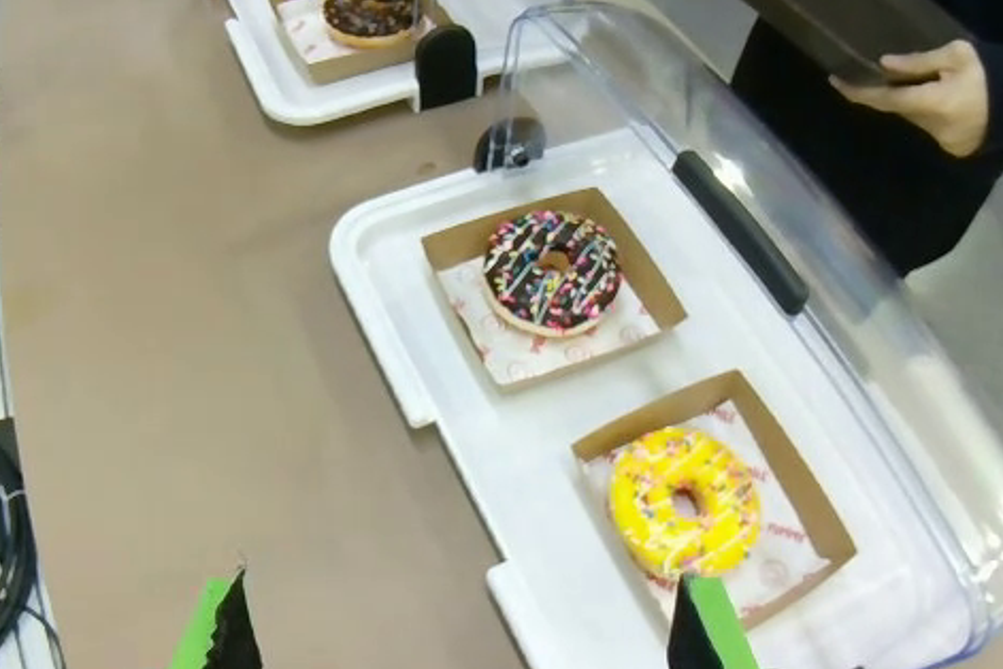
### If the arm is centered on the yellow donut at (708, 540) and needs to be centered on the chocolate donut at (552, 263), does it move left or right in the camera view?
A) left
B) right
A)

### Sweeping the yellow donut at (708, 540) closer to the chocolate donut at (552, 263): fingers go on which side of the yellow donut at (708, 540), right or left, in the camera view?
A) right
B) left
A)

